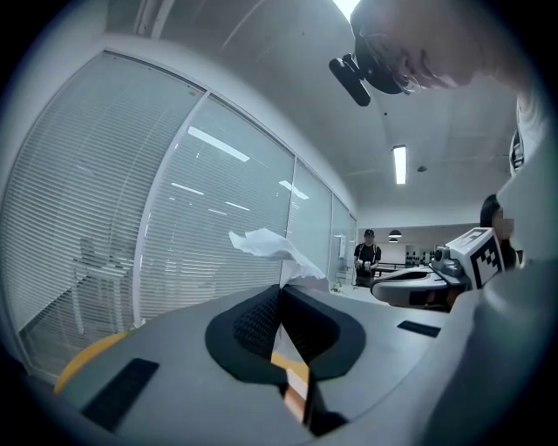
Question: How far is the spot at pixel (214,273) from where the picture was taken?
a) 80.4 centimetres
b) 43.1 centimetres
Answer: a)

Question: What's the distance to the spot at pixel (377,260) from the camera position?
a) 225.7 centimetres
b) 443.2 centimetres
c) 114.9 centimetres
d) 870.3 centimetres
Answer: a)

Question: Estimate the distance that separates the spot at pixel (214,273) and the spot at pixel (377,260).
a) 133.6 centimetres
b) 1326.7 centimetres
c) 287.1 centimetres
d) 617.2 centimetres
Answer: c)

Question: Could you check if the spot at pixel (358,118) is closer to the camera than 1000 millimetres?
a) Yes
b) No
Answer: b)

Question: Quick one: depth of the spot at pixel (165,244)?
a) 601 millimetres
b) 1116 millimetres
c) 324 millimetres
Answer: a)

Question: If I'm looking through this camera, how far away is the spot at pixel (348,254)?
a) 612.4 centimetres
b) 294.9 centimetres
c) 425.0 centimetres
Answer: b)

